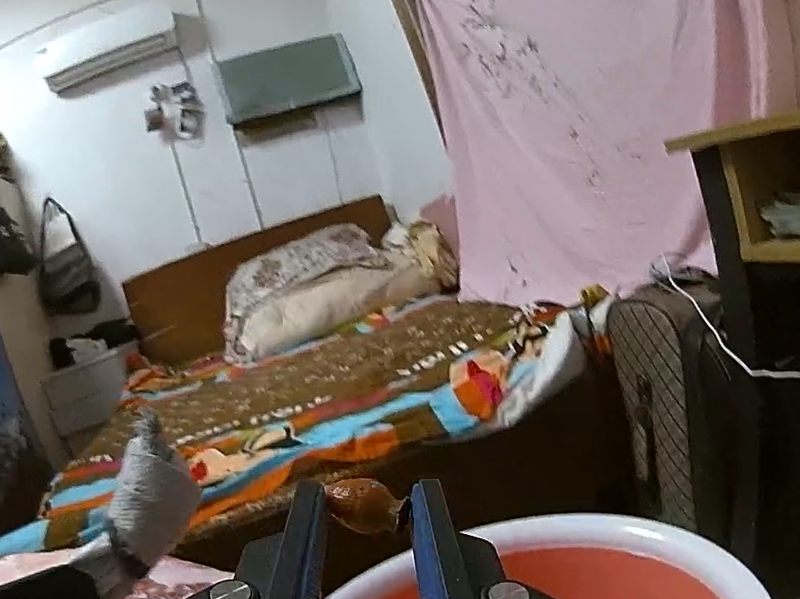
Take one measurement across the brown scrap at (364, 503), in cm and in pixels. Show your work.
Real span ≈ 1.4 cm
Edge pixels: (364, 478), (364, 534)
Span in the image = 534 - 478 = 56 px
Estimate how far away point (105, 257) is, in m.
2.480
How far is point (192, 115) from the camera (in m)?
2.465
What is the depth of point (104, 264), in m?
2.484
